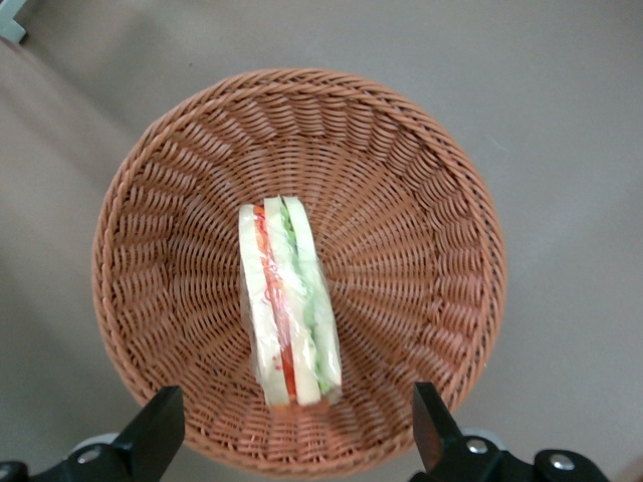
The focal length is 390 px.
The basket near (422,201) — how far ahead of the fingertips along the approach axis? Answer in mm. About 157 millimetres
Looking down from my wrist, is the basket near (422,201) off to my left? No
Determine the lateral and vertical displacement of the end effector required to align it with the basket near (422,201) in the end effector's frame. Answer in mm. Right by 91 millimetres / up by 63 millimetres
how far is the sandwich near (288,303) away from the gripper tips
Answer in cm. About 7.7 centimetres
